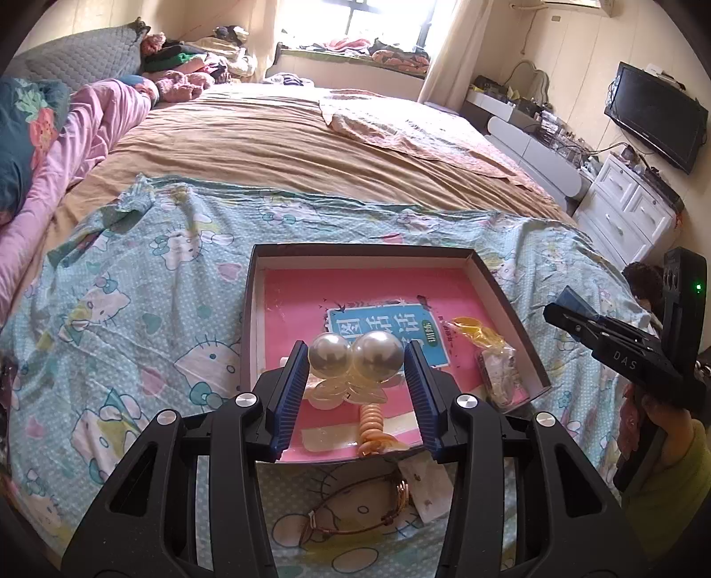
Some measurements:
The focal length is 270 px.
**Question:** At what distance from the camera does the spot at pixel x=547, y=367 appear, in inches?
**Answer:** Maybe 11.6 in.

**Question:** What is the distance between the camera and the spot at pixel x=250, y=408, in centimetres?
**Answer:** It's 7.1 cm away.

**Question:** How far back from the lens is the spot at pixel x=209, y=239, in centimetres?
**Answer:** Somewhere near 32.9 cm.

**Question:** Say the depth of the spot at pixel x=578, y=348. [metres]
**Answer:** Estimated at 0.325 m.

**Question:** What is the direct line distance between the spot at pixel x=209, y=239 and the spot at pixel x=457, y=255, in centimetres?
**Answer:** It comes to 34.9 cm.

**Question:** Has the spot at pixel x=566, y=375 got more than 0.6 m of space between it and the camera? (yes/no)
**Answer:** No

